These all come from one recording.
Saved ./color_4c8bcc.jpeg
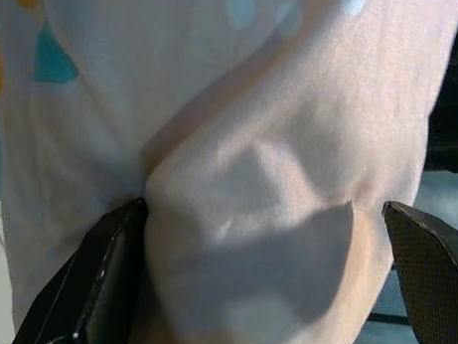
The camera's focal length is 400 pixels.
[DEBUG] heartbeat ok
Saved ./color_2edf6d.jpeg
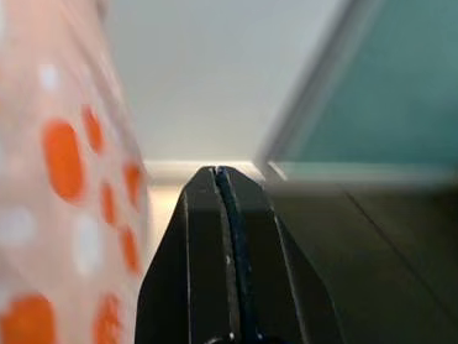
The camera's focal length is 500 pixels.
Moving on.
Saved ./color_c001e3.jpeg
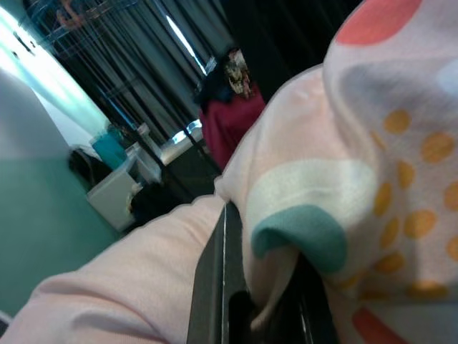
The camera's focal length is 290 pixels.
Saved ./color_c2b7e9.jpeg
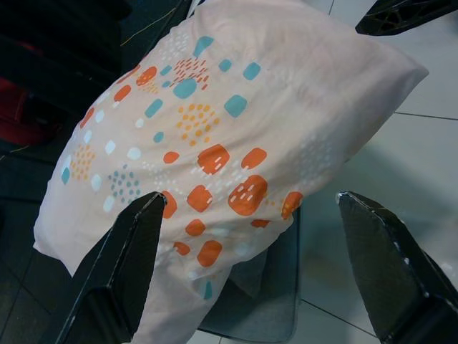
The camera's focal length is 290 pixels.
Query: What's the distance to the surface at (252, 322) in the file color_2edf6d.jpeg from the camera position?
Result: About 7.1 cm
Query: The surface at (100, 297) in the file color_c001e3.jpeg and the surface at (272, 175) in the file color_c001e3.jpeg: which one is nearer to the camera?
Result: The surface at (272, 175) in the file color_c001e3.jpeg
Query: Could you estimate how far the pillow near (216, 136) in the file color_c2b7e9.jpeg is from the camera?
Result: About 35.6 cm
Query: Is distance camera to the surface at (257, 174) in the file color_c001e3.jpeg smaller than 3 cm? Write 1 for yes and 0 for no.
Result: 0
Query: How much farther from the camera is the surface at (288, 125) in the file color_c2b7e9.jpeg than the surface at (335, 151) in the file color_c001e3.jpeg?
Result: 27.9 cm
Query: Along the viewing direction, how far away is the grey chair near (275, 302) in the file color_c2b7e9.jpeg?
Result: About 51.1 cm
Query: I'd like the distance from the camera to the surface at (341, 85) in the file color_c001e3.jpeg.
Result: About 7.2 cm
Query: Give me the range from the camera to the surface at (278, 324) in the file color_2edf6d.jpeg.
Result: About 7.0 cm
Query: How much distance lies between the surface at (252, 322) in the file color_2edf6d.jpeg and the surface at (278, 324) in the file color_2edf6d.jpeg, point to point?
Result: About 0.4 cm
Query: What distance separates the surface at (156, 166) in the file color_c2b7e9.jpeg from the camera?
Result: About 37.2 cm
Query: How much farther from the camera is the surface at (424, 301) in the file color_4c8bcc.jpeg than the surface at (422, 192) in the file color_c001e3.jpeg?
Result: 2.3 cm
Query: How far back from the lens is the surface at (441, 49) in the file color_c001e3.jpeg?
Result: About 6.8 cm
